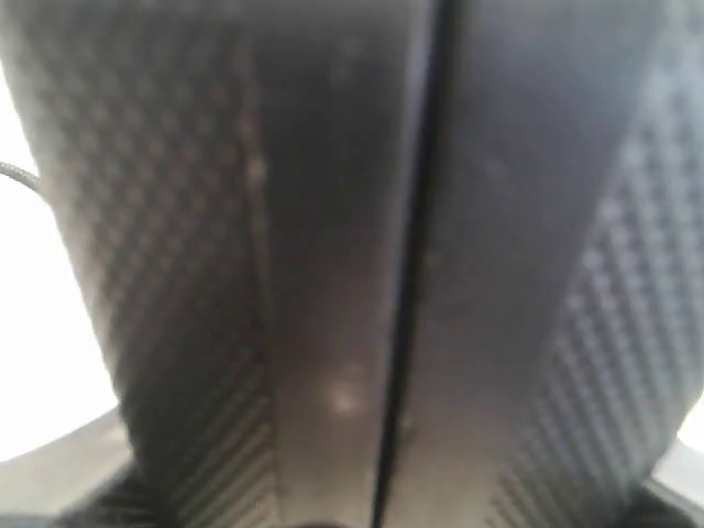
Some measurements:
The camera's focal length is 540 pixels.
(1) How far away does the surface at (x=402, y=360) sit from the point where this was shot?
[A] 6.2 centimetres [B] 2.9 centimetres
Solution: A
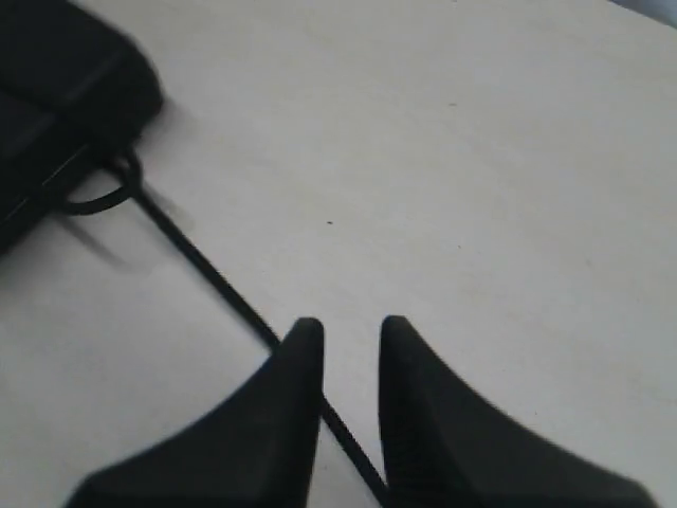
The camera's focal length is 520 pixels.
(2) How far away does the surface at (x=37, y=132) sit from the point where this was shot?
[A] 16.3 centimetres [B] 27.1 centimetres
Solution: B
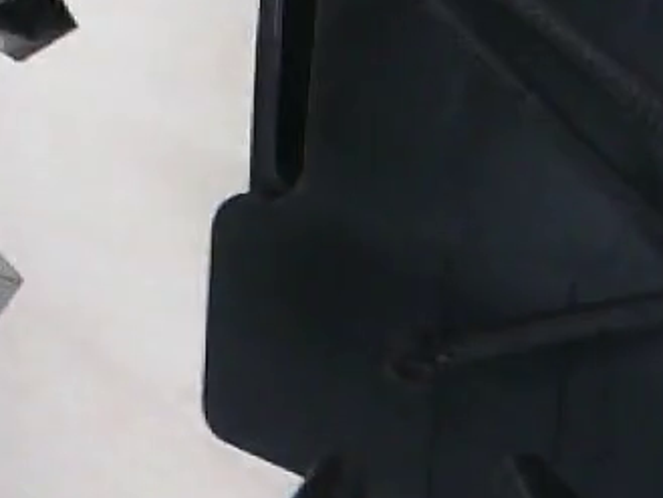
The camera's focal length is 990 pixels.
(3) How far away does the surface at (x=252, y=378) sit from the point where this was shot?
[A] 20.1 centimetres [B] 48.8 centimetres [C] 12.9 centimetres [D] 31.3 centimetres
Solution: D
